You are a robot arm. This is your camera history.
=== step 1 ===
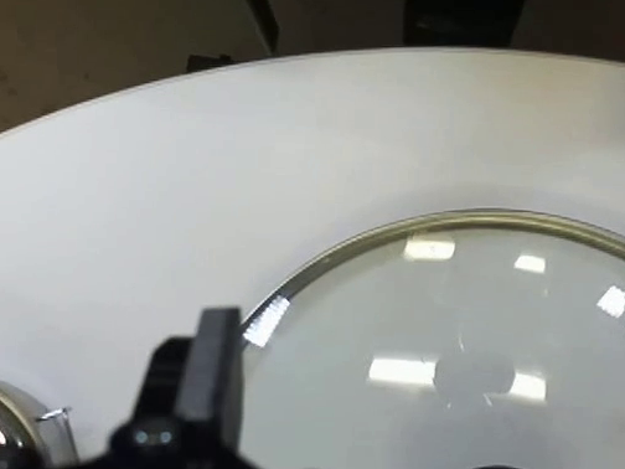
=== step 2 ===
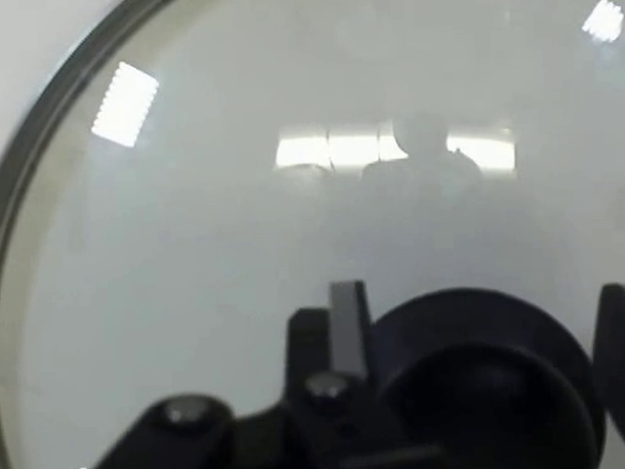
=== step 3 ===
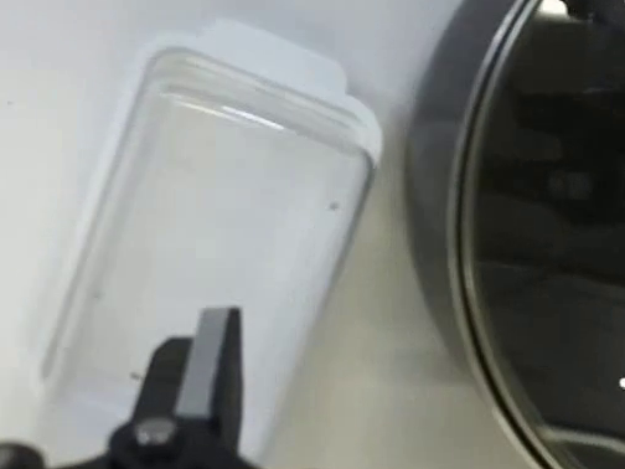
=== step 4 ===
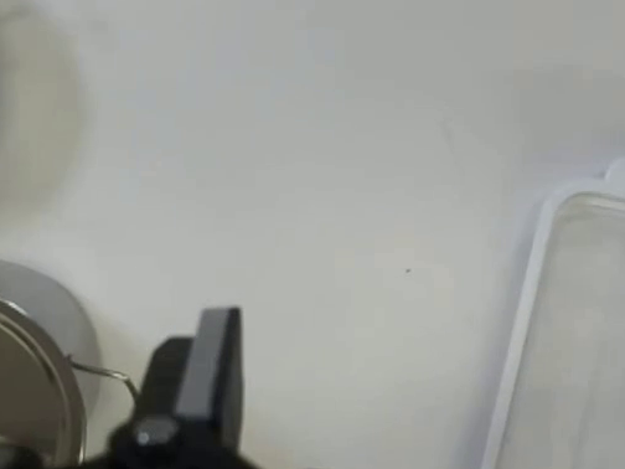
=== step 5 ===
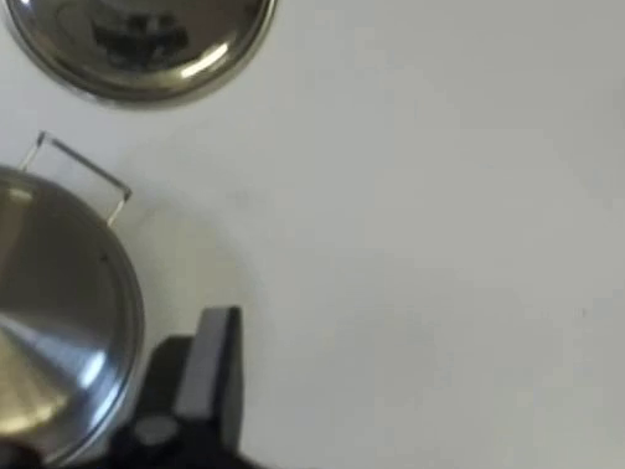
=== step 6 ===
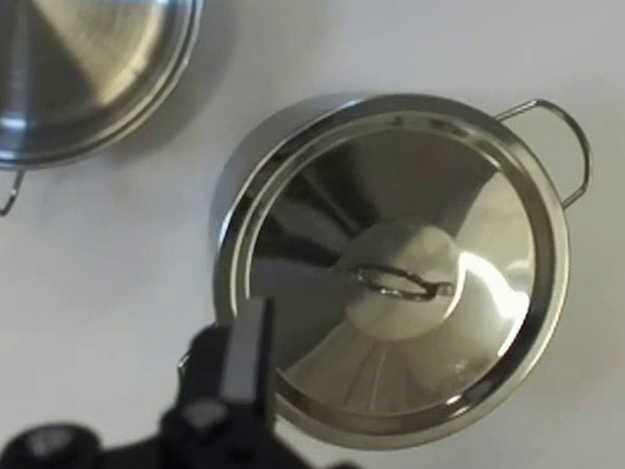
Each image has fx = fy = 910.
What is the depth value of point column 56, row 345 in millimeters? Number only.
301

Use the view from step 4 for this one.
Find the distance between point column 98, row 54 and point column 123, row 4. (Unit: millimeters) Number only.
21

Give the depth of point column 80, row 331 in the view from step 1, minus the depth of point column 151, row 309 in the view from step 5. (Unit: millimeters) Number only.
64

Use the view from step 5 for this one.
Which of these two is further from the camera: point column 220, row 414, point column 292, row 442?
point column 292, row 442

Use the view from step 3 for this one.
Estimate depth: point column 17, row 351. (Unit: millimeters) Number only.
374

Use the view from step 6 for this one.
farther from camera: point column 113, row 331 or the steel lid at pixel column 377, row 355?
point column 113, row 331

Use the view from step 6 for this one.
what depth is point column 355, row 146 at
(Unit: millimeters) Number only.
234

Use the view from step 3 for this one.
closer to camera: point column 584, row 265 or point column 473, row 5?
point column 584, row 265

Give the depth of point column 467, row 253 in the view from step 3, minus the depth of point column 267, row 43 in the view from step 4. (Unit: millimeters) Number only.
-76

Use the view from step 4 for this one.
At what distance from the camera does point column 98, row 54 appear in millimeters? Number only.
348

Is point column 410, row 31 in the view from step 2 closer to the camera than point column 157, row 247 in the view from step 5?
Yes.

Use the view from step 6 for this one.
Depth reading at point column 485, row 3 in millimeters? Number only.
303

